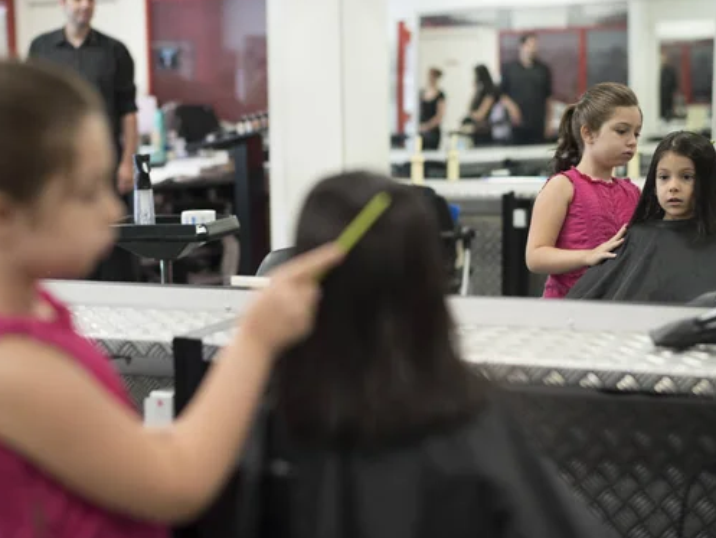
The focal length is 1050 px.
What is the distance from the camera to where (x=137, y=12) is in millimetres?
5850

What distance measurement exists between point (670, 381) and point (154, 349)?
94cm

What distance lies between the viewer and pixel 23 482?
3.20 feet

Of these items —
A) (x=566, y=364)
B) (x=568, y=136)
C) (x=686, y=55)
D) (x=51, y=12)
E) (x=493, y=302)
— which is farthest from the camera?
(x=686, y=55)

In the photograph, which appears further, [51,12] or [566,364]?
[51,12]

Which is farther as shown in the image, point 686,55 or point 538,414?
point 686,55

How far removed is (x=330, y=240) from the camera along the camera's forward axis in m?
1.16

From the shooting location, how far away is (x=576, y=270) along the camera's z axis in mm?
2384

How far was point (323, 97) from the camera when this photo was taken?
299 cm

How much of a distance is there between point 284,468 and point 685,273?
1.34 m

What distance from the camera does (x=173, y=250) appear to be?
2696 mm

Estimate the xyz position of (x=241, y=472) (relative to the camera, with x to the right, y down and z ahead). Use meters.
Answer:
(-0.14, 0.24, 1.23)

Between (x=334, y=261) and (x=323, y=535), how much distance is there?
0.31 meters

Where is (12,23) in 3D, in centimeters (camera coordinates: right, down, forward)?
(-109, -77, 331)

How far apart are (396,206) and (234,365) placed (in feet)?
0.84

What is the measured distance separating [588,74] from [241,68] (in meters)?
3.08

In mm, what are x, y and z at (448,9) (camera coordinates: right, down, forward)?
(568, -1622, 6540)

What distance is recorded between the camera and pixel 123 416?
0.99m

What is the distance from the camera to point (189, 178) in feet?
10.9

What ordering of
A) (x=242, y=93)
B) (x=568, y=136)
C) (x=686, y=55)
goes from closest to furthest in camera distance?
1. (x=568, y=136)
2. (x=686, y=55)
3. (x=242, y=93)

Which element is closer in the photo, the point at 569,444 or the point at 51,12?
the point at 569,444

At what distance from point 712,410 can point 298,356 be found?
36.5 inches

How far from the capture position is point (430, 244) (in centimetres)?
115
